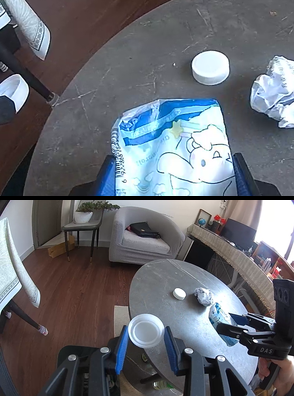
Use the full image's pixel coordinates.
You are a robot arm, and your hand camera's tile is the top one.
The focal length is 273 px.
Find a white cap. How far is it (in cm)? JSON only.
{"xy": [210, 67], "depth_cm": 21.8}
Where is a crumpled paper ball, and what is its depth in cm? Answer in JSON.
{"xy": [292, 96], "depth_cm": 16.3}
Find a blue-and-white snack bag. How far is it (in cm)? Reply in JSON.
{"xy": [179, 180], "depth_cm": 10.9}
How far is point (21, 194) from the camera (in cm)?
48.3
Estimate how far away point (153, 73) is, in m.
0.24
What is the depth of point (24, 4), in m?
0.57
